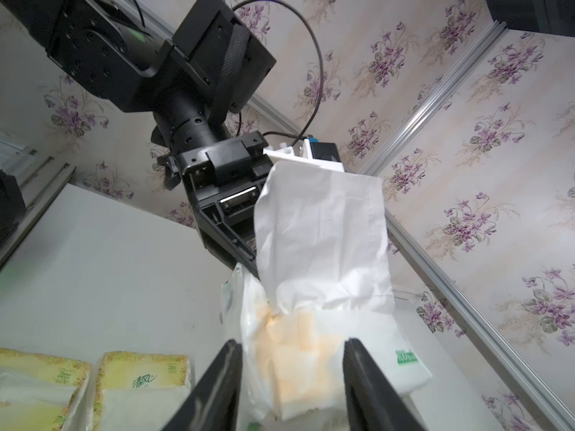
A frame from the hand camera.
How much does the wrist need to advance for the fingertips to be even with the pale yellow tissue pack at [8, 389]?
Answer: 90 millimeters
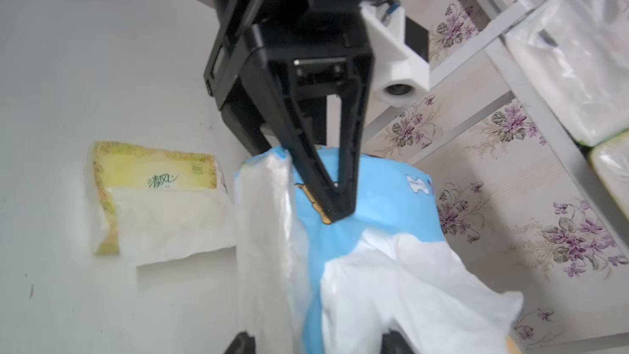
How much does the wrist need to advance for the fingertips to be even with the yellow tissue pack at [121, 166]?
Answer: 197 millimeters
